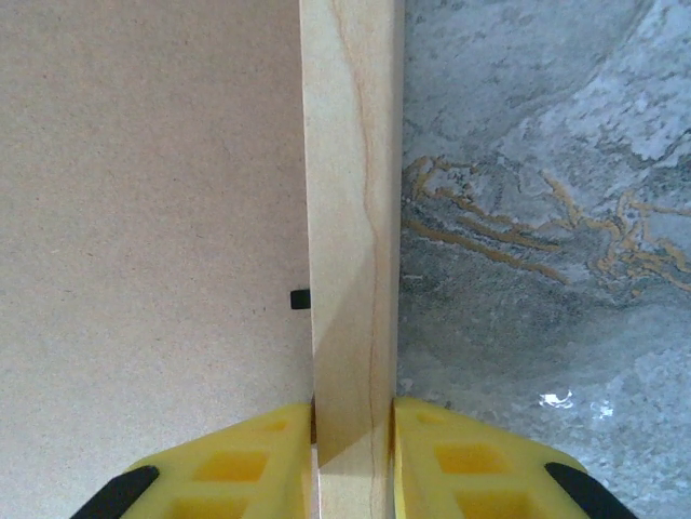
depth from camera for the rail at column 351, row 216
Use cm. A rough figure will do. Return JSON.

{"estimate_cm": 8}

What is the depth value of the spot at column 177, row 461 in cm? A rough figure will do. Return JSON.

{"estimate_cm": 7}

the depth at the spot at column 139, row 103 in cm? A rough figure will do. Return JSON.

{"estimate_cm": 9}

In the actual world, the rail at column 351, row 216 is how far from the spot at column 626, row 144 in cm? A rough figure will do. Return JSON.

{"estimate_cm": 5}

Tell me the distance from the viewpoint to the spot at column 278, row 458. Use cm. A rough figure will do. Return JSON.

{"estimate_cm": 7}

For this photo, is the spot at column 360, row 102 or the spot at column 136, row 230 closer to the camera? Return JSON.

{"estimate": "spot at column 360, row 102"}

